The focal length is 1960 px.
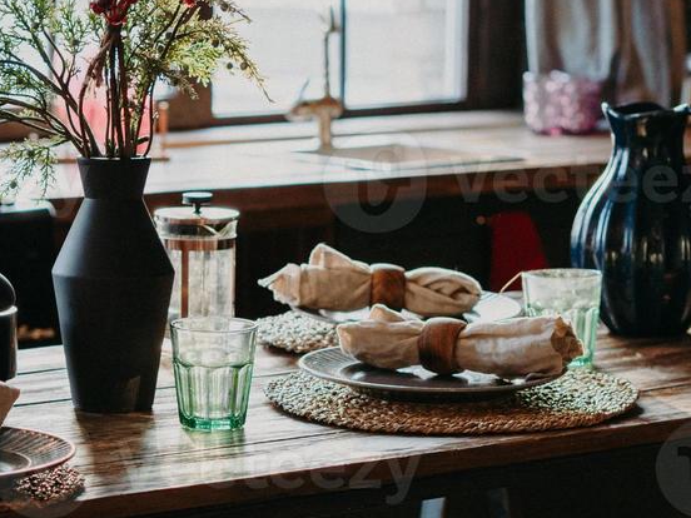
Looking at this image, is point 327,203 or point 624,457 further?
point 327,203

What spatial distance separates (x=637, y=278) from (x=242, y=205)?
1207mm

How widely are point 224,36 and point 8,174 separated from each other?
0.92 ft

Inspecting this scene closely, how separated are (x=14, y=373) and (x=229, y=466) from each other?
0.30 m

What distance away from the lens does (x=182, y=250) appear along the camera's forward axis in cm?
239

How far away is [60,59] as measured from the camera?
6.93ft

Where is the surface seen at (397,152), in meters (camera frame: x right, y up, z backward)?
(0.11, 0.23, -4.28)

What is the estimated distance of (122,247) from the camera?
6.91ft

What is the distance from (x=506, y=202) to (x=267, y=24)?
0.90 m

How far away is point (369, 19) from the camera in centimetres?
479

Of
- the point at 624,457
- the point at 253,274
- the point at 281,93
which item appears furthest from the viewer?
the point at 281,93

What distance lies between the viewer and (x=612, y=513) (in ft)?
14.1

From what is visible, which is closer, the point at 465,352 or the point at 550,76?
the point at 465,352

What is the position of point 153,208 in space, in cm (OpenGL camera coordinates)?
(-35, 9, -353)

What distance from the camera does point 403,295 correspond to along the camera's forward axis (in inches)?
100

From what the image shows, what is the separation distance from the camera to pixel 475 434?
2.09m

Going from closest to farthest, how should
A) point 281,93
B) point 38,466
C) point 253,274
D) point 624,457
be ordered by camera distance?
1. point 38,466
2. point 624,457
3. point 253,274
4. point 281,93

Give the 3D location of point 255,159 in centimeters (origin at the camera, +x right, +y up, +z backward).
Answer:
(-19, 21, -411)

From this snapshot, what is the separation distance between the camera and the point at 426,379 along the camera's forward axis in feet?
7.34

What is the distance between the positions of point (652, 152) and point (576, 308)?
28 cm

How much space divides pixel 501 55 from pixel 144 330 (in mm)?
3015

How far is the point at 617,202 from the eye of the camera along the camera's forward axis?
2602 millimetres

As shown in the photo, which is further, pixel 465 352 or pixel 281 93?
pixel 281 93
